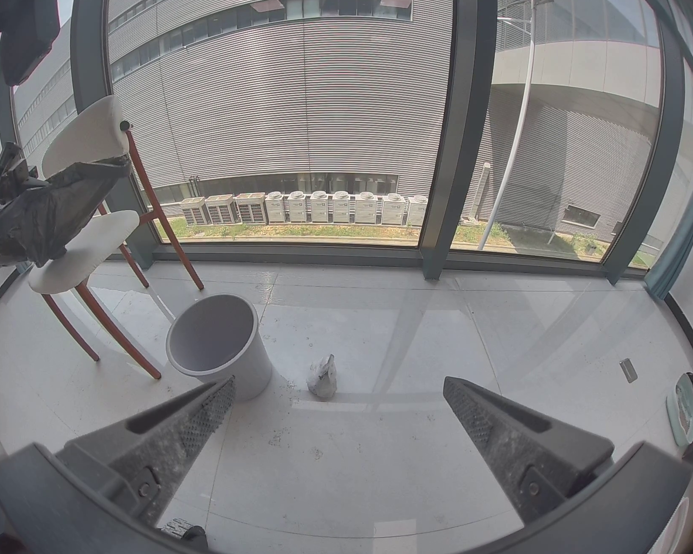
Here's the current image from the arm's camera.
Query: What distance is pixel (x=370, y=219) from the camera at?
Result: 93.1 cm
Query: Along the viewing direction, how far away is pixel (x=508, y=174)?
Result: 73.9 cm
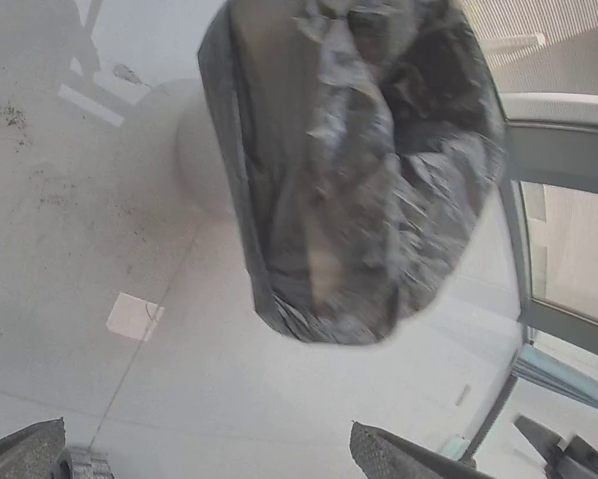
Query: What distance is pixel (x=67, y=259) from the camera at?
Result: 25.3 cm
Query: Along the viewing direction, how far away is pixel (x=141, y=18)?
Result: 26.2 cm
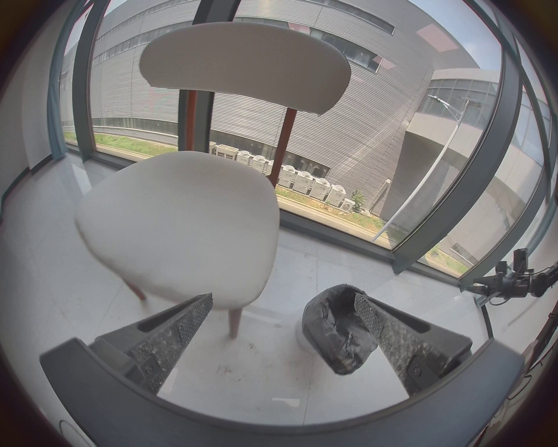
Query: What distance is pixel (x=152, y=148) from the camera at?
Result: 64.5 cm
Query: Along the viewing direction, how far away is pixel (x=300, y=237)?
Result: 87.0 cm
